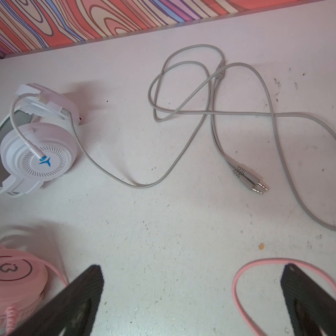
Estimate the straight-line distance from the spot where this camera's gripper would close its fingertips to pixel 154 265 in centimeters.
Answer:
18.1

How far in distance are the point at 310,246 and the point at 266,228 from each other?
0.157ft

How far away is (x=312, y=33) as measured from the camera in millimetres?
272

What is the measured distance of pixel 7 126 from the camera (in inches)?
16.85

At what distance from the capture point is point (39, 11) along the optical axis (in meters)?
0.514

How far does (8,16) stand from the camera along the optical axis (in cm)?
55.5

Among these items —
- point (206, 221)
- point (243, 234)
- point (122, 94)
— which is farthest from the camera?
point (122, 94)

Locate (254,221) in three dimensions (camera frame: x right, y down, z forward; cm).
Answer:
(10.8, 6.3, 22.4)

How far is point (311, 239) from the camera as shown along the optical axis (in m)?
0.193

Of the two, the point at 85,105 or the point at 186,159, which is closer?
the point at 186,159

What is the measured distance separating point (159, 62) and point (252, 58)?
0.180 m

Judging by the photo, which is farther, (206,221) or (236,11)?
(236,11)

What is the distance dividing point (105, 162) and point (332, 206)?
1.114 feet

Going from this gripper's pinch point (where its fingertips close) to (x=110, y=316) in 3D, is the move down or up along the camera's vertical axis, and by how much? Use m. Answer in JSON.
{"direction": "down", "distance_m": 0.132}

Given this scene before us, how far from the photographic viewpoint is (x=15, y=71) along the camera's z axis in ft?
1.967

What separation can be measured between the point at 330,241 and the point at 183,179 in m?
0.191

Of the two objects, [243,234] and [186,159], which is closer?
[243,234]

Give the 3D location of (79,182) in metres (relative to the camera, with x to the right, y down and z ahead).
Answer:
(-0.153, 0.024, 0.359)

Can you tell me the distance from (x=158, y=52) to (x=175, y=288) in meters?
0.400

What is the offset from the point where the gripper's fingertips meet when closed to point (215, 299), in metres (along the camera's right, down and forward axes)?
(0.045, 0.094, 0.121)

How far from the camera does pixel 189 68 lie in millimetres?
348

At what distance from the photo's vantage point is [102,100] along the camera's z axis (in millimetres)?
411

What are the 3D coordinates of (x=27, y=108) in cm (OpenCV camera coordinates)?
(-27.5, -11.1, 41.2)

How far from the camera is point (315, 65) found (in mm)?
254

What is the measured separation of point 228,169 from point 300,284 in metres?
0.192

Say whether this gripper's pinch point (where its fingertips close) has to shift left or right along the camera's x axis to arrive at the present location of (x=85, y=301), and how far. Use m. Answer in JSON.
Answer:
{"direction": "left", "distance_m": 0.045}

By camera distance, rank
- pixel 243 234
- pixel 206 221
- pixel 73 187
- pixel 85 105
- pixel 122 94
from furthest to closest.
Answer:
pixel 85 105
pixel 122 94
pixel 73 187
pixel 206 221
pixel 243 234
